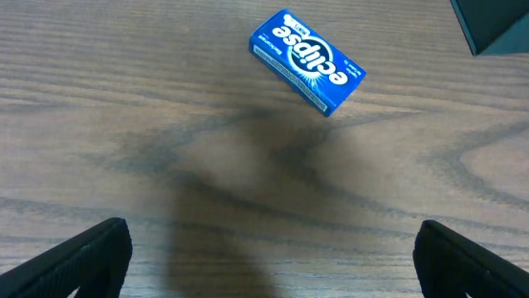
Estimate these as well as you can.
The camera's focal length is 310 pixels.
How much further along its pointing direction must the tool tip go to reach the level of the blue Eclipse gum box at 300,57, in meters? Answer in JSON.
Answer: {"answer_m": 0.138}
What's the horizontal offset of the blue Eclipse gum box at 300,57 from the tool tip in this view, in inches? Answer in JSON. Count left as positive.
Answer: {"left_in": -0.8}
